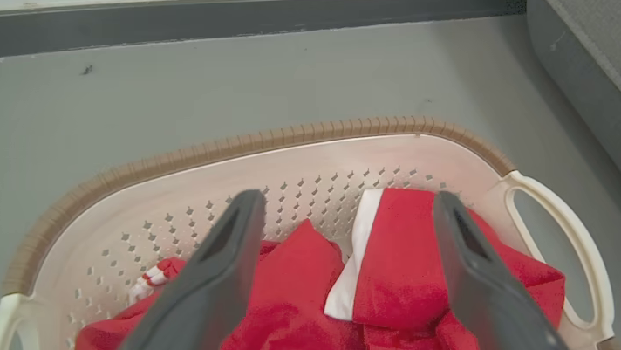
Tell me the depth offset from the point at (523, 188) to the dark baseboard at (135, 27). 0.183 m
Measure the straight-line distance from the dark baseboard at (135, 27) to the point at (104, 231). 0.287 m
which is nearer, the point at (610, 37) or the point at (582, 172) The point at (610, 37)
